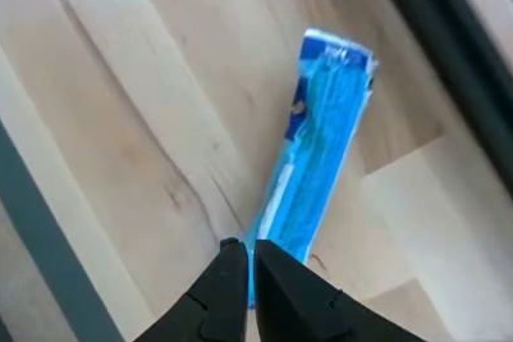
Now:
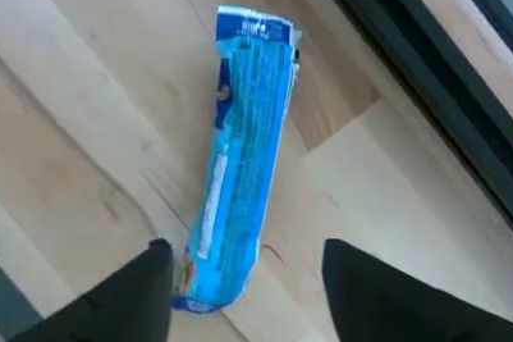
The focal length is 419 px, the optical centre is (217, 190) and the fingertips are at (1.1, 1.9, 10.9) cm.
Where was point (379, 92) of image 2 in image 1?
[443, 128]
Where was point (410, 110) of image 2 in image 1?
[470, 148]
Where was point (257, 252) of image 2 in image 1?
[306, 258]
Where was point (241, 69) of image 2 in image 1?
[318, 89]
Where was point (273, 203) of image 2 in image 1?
[328, 215]
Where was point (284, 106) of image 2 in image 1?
[353, 128]
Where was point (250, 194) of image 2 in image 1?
[308, 203]
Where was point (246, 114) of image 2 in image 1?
[317, 130]
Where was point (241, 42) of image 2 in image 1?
[322, 65]
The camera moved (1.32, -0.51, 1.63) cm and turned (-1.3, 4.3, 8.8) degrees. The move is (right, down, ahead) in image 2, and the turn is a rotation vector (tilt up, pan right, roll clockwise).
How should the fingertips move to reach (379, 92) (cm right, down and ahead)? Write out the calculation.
Match in image 1: (443, 128)
Lens distortion: small
Corrected for the turn = (443, 128) rotated by (1.3, -4.3, -8.8) degrees = (393, 90)
Parallax in x = 393 - 379 = 14 px
Pixels from centre = 393 - 217 = 176 px
Depth = (focal length * move right - pixels from centre * move ahead) / parallax = (419 * 1.32 - 176 * 1.63) / 14 = (553.08 - 286.88) / 14 = 266.2 / 14 = 19.0 cm
Right of the camera = (x - centre x) * depth / focal length = (379 - 217) * 19.0 / 419 = 7.3 cm
Down from the camera = (y - centre y) * depth / focal length = (92 - 190) * 19.0 / 419 = -4.4 cm
Offset = (right, down, depth) - fingertips = (7.3, -4.4, 19.0) - (1.1, 1.9, 10.9) = (6.2, -6.3, 8.1) cm
If I closed now, would that point be between the fingertips? no
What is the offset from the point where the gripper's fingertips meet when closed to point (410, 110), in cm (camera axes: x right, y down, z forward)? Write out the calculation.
Match in image 1: (470, 148)
Lens distortion: small, but the shift is too small to rely on once the turn is undone
Depth ~ 18.0 cm
Right of the camera = (x - centre x) * depth / focal length = (410 - 217) * 18.0 / 419 = 8.3 cm
Down from the camera = (y - centre y) * depth / focal length = (110 - 190) * 18.0 / 419 = -3.4 cm
Offset = (right, down, depth) - fingertips = (8.3, -3.4, 18.0) - (1.1, 1.9, 10.9) = (7.2, -5.3, 7.1) cm
If I closed now, would that point be between the fingertips? no
